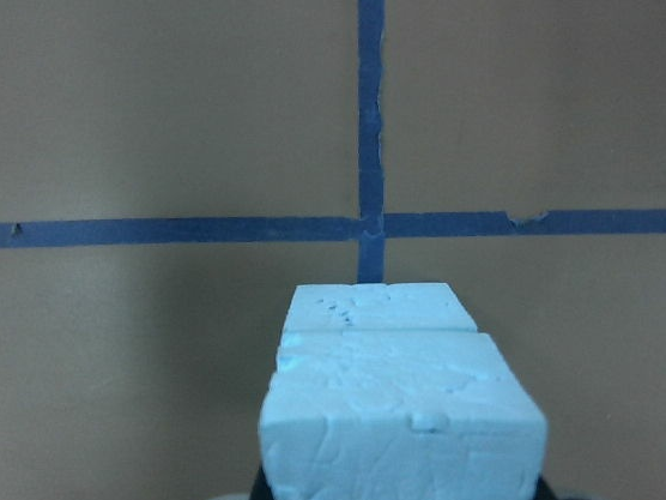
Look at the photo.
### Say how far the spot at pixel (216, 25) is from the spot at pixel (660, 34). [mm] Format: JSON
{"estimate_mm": 169}

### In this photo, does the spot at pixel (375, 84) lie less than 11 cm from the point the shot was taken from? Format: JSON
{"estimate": false}

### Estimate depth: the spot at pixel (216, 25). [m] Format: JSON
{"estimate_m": 0.210}

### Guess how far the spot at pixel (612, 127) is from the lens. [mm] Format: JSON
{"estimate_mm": 216}

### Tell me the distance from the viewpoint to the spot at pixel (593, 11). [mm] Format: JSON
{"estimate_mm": 210}

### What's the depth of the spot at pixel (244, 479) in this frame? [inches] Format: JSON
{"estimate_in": 5.0}

